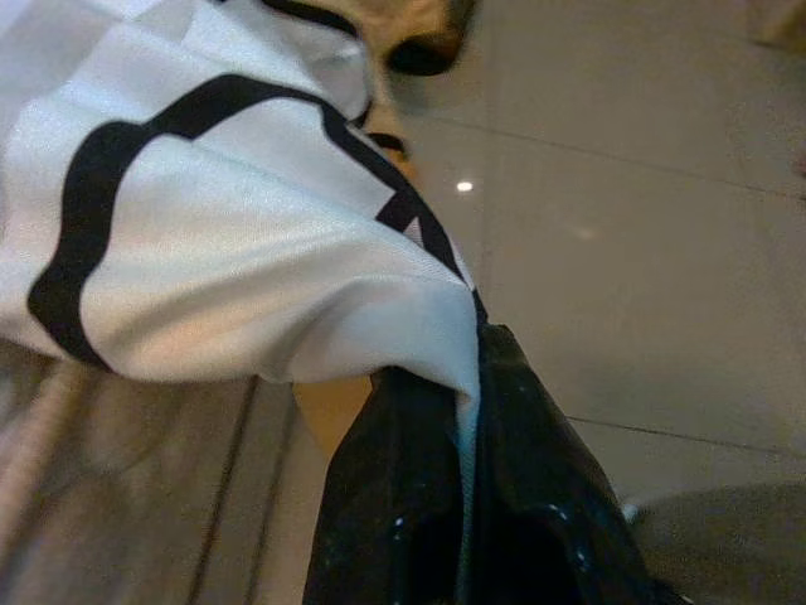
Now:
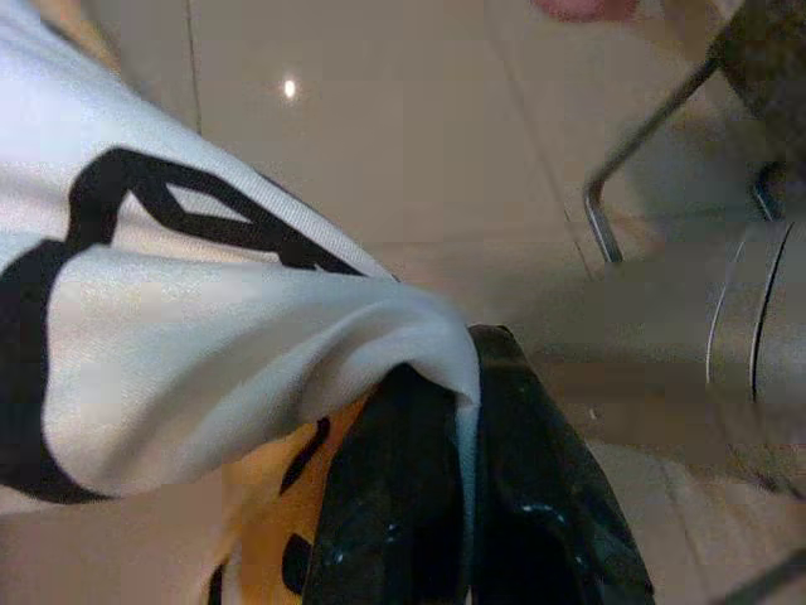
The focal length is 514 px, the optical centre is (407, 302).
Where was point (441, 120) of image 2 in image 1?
[716, 307]
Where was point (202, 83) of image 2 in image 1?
[507, 215]
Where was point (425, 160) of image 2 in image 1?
[695, 343]
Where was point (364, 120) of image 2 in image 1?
[644, 287]
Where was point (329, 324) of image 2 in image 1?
moved
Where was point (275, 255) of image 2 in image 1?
moved
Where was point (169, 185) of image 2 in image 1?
moved
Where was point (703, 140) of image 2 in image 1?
out of view
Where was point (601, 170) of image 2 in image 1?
out of view
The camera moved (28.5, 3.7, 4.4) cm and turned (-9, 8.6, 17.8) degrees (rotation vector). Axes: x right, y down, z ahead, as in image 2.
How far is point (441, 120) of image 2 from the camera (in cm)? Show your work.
In image 1: (716, 307)
Lens distortion: small
Corrected for the turn = (716, 307) rotated by (9, -8.6, -17.8) degrees = (601, 150)
Shift in x = 601 - 441 = 160 px
Pixels from centre = 601 - 407 = 194 px
Depth = (focal length × move right - pixels from centre × move ahead) / shift = (514 × 28.5 - 194 × 4.4) / 160 = (14649 - 853.6) / 160 = 13795.4 / 160 = 86.2 cm
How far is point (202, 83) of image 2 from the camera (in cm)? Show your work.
In image 1: (507, 215)
Lens distortion: small
Corrected for the turn = (507, 215) rotated by (9, -8.6, -17.8) degrees = (387, 116)
Shift in x = 387 - 202 = 185 px
Pixels from centre = 387 - 407 = -20 px
Depth = (focal length × move right - pixels from centre × move ahead) / shift = (514 × 28.5 - (-20) × 4.4) / 185 = (14649 - (-88)) / 185 = 14737 / 185 = 79.7 cm
